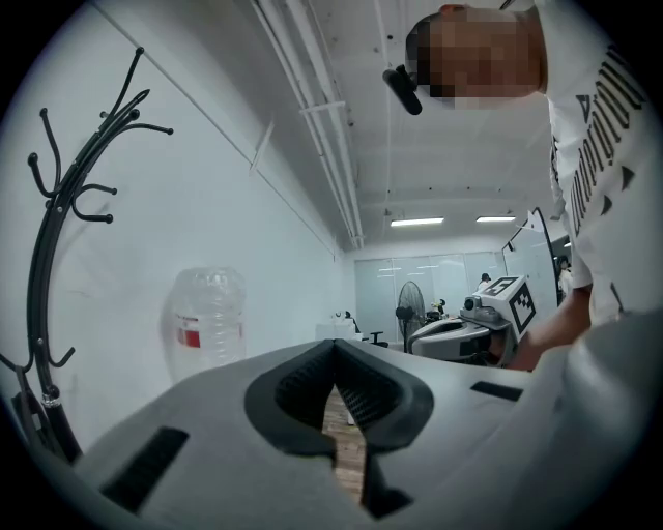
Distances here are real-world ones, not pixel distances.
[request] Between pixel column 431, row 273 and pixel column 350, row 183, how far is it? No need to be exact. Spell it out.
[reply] Three hundred fifty-one centimetres
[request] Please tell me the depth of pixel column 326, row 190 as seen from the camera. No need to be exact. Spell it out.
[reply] Three hundred one centimetres
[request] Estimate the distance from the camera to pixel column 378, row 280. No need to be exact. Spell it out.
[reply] Four hundred thirty-nine centimetres
